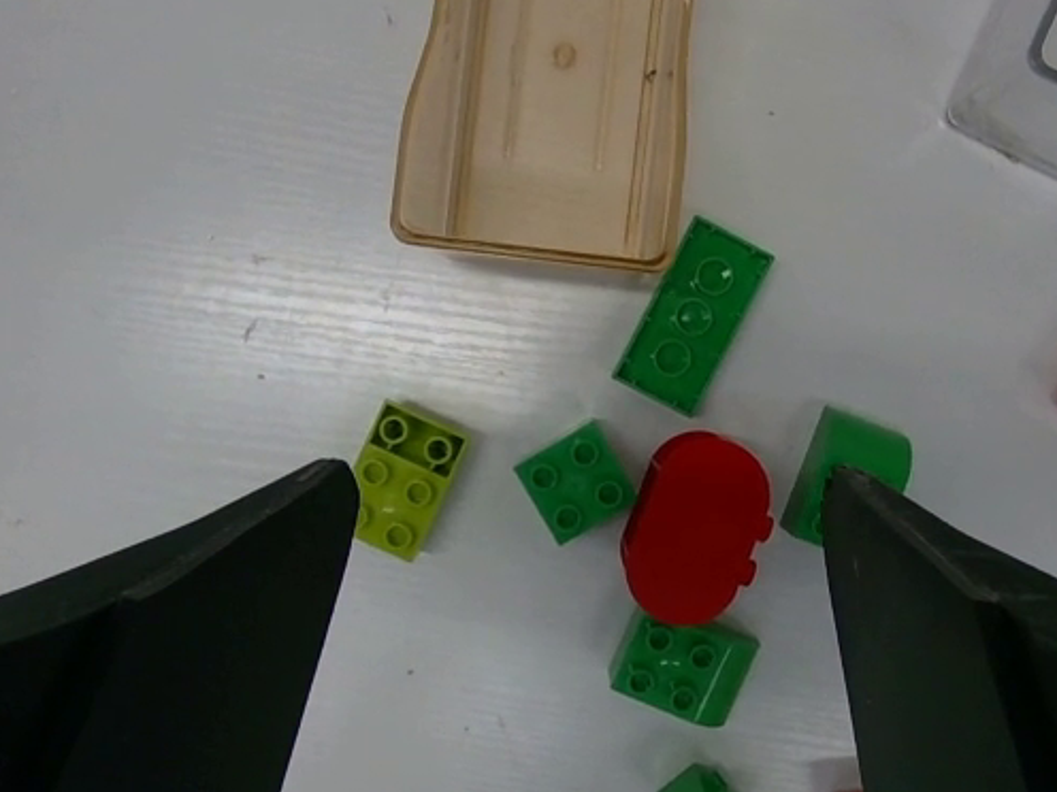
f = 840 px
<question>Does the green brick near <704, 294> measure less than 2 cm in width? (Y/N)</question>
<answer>N</answer>
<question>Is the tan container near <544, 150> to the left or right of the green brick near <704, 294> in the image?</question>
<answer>Left</answer>
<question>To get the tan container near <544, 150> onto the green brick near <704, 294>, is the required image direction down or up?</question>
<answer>Down</answer>
